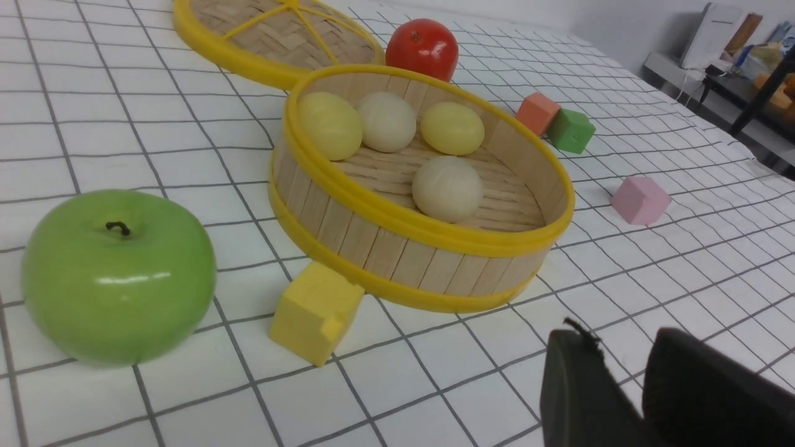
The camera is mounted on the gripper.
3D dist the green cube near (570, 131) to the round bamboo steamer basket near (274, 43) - 12.6 inches.
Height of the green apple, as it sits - 2.6 inches.
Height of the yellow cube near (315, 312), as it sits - 1.3 inches.
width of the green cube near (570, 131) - 1.8 inches.
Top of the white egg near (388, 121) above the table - 2.5 inches.
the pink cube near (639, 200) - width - 1.9 inches.
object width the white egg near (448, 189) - 1.9 inches.
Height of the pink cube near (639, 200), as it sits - 1.4 inches.
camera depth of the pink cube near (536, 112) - 24.4 inches.
